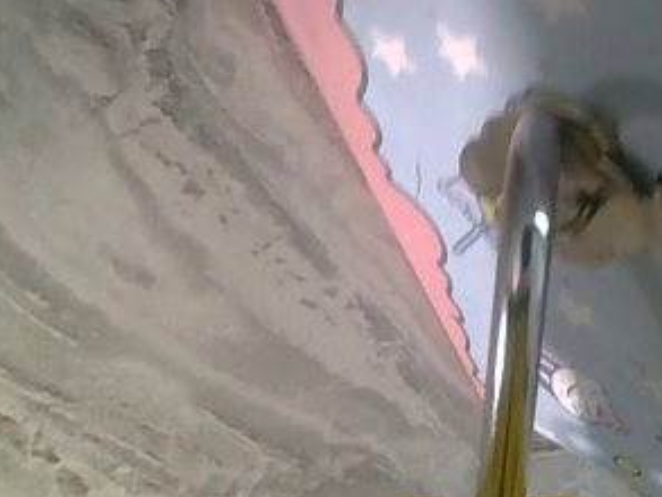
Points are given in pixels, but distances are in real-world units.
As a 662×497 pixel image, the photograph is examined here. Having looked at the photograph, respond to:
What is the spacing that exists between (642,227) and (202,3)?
0.186 feet

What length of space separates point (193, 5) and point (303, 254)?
3.9cm

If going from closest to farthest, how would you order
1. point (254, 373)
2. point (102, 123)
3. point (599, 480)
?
point (102, 123), point (254, 373), point (599, 480)

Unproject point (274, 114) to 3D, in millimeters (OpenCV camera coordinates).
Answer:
(-7, -17, 117)

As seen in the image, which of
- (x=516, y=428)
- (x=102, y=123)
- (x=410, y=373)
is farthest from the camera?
(x=410, y=373)

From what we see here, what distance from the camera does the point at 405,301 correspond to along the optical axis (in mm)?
146

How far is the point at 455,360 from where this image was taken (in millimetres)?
159

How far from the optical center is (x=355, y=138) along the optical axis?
0.119m

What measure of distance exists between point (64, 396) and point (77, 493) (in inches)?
0.57

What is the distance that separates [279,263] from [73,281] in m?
0.029

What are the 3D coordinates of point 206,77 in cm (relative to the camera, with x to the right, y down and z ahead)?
(-1.5, -2.1, 10.9)

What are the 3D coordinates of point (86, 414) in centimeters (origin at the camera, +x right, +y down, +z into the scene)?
(-2.9, 2.0, 11.4)

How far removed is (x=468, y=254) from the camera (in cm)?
12.3

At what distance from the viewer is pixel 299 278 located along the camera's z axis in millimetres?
129

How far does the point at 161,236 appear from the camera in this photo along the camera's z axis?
11.3 cm

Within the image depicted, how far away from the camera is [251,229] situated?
12.1 centimetres

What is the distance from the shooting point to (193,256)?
0.117 meters

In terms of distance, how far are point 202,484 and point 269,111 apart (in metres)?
0.054

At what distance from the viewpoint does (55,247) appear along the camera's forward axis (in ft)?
0.342

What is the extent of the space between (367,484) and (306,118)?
68mm

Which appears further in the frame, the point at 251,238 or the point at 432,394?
the point at 432,394

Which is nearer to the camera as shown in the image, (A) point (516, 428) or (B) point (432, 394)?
(A) point (516, 428)
